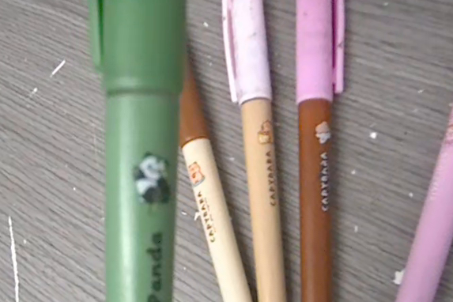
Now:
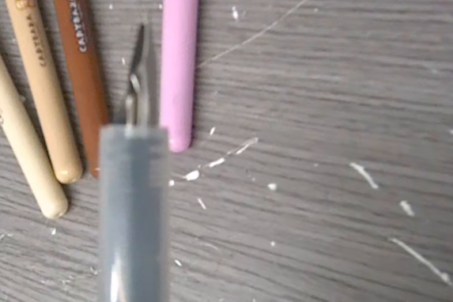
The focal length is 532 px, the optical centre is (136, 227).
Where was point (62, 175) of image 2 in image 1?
out of view
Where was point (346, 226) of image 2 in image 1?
out of view
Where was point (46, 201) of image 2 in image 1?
out of view
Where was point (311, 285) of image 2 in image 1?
out of view
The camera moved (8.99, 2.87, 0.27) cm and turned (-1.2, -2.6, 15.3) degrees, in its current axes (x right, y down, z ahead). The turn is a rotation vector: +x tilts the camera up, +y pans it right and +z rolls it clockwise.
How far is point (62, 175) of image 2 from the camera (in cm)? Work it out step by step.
Match in image 1: out of view, so can't triangulate
Depth by eye ~ 19.2 cm
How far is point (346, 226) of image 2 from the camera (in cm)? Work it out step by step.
Match in image 1: out of view, so can't triangulate
Depth by eye ~ 14.8 cm
